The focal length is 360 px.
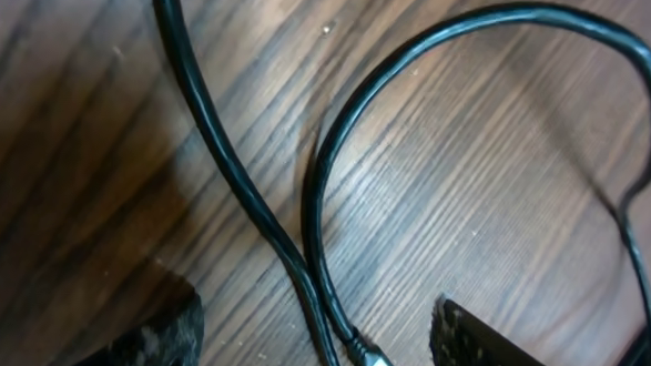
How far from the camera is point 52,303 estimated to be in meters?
0.078

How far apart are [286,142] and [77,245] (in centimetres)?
5.3

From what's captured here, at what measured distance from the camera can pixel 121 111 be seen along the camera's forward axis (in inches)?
2.87

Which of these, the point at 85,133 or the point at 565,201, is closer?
the point at 85,133

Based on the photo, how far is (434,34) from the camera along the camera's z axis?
0.104 m

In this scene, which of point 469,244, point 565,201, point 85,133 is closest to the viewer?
point 85,133

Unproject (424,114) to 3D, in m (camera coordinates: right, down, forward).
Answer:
(0.031, -0.021, 0.112)

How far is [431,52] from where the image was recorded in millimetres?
106

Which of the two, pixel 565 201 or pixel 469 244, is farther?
pixel 565 201

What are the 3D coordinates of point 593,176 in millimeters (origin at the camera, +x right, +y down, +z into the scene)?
(131, -3, 176)

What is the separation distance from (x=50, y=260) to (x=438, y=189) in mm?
111

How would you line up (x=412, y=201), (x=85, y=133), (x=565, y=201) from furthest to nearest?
(x=565, y=201) > (x=412, y=201) > (x=85, y=133)

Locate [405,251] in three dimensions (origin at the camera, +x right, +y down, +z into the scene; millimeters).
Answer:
(28, 24, 128)

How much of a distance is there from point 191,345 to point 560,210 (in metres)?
0.169

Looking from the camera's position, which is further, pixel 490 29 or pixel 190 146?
pixel 490 29

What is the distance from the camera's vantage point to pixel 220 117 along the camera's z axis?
83 millimetres

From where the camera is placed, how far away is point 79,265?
0.078 meters

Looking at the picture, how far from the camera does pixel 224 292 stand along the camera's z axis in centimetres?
9.8

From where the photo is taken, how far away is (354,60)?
0.095 metres

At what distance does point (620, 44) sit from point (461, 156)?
91 millimetres

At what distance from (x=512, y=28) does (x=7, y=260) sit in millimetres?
150

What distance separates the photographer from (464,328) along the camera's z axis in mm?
75

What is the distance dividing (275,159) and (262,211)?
1.4cm
